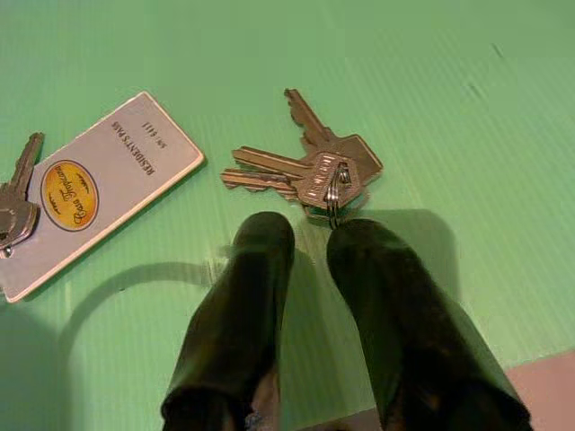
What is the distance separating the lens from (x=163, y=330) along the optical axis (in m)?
0.111

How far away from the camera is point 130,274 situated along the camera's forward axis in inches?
4.74

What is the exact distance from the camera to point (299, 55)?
0.146m

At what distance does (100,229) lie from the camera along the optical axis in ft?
0.411

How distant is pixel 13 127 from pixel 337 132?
138mm

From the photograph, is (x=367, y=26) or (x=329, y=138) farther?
(x=367, y=26)

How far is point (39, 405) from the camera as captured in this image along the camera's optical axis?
4.27 inches

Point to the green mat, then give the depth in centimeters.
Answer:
(430, 71), 13.3 centimeters

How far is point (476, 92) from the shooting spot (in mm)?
127

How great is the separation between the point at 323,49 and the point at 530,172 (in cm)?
8.7

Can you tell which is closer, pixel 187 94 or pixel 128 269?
pixel 128 269

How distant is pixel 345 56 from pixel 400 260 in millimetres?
93

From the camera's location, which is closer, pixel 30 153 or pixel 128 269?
pixel 128 269

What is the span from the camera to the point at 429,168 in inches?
4.65

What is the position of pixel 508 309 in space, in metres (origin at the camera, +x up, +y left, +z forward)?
(-0.026, -0.060, 0.098)

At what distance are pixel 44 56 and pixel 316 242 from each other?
16.1 cm

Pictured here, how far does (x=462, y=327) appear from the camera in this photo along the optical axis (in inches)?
2.55

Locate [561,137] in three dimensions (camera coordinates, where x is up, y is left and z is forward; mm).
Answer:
(24, -88, 115)
